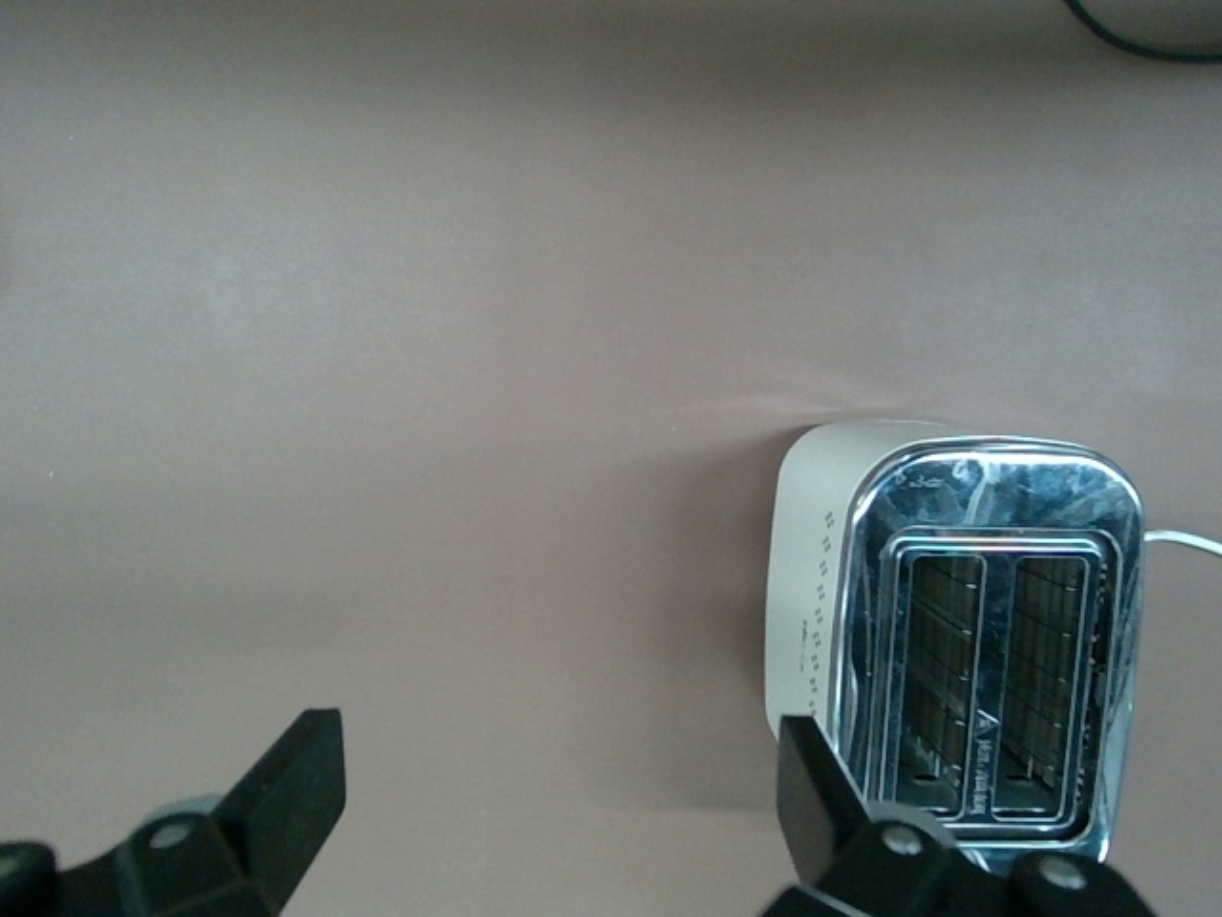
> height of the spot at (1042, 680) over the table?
It's 15.3cm up.
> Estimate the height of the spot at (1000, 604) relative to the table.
It's 18.0cm up.
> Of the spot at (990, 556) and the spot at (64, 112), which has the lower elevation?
The spot at (64, 112) is lower.
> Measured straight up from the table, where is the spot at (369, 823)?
Its height is 0.0cm.
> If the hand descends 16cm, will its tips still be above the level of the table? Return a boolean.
True.
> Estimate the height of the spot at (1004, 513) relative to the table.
Its height is 18.1cm.
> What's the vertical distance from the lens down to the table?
It's 53.1cm up.
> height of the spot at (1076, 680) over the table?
It's 17.2cm up.
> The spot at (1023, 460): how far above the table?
Its height is 17.9cm.
